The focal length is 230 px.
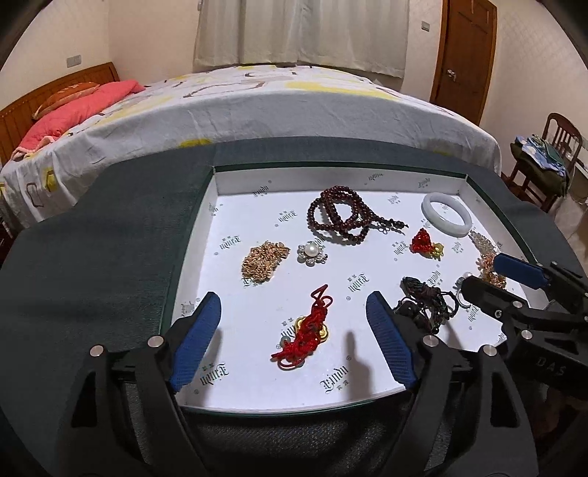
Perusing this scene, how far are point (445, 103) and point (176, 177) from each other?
238.8 centimetres

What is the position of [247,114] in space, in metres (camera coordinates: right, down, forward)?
(-0.092, -0.239, 0.389)

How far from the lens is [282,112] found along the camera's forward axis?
392mm

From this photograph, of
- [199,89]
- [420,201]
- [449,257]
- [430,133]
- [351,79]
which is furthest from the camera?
[351,79]

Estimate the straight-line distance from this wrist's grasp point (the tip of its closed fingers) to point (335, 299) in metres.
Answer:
0.04

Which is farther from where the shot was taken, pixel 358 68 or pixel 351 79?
pixel 358 68

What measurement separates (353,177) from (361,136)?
0.799 feet

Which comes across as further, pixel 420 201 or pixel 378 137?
pixel 378 137

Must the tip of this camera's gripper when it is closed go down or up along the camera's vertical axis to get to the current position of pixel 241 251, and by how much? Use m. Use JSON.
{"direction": "up", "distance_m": 0.023}

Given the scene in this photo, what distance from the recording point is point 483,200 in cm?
21.3

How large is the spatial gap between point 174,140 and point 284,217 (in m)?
0.35

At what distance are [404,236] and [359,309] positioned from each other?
0.305 feet

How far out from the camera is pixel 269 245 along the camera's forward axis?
175 mm

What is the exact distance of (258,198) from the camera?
0.23 meters

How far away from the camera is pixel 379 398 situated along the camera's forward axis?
0.253 ft

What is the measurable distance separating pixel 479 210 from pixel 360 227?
0.603 ft

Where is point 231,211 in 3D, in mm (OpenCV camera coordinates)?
(-61, -25, 214)

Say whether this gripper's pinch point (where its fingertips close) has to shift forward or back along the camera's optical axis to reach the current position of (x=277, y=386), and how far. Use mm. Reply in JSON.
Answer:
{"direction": "back", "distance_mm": 21}

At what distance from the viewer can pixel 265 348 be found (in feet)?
0.41

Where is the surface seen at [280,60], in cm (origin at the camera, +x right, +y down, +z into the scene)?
(-10.4, -129.2, 128.8)

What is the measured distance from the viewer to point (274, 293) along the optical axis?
155 mm

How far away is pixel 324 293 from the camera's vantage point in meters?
0.16

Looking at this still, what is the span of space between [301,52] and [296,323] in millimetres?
1824

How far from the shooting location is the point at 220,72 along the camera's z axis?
994mm

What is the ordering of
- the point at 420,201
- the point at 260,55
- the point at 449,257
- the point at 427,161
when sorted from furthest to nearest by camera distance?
the point at 260,55
the point at 427,161
the point at 420,201
the point at 449,257

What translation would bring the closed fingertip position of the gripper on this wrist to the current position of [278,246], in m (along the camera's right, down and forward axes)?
(-0.013, -0.028, 0.047)

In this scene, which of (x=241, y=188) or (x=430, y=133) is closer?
(x=241, y=188)
